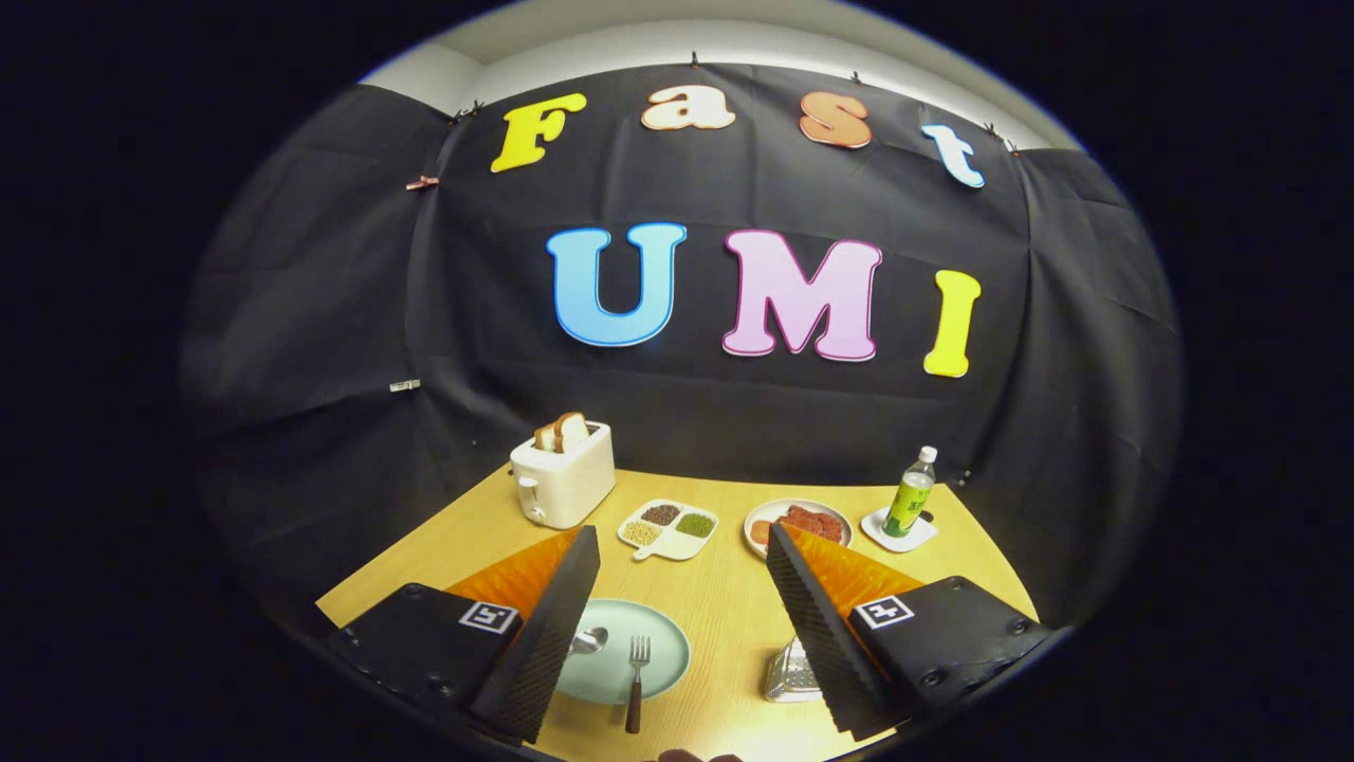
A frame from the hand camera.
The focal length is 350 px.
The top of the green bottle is 18.0 centimetres above the work surface.
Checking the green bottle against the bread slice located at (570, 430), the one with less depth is the green bottle.
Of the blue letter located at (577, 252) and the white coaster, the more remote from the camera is the blue letter.
